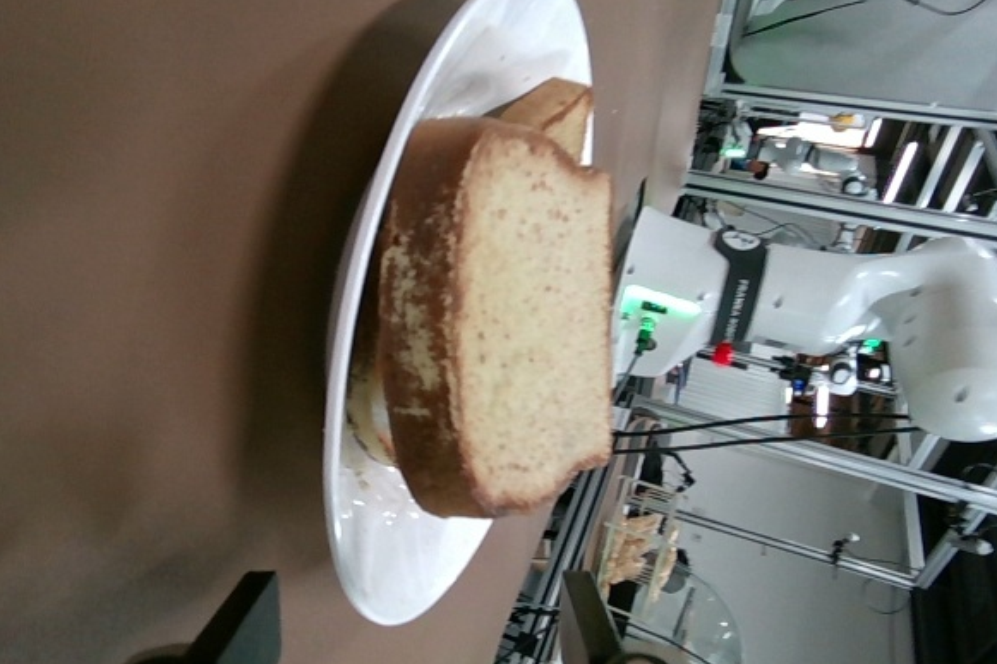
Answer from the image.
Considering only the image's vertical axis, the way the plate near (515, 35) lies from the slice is up.
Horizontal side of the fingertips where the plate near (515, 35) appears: right
